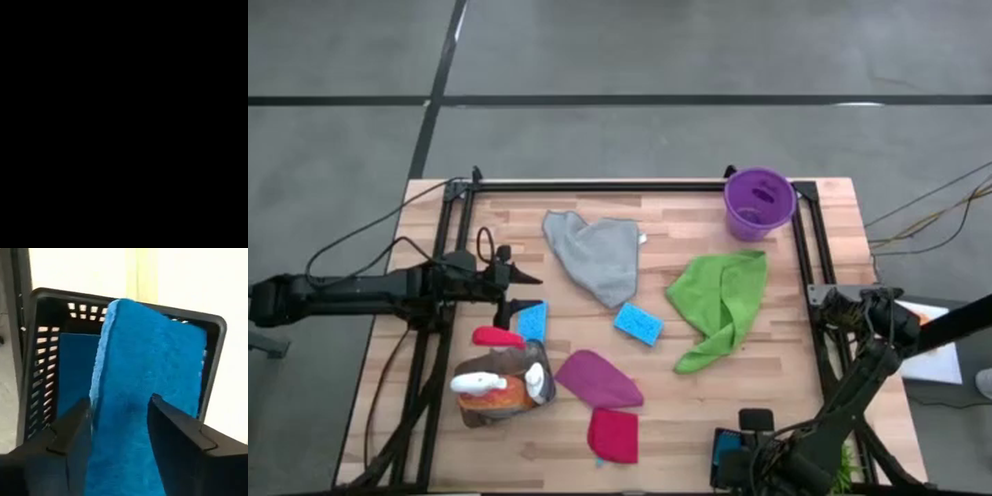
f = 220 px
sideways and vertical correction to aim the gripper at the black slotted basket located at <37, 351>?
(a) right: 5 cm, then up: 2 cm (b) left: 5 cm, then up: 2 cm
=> b
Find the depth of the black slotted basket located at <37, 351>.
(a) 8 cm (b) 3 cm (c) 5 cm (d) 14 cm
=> d
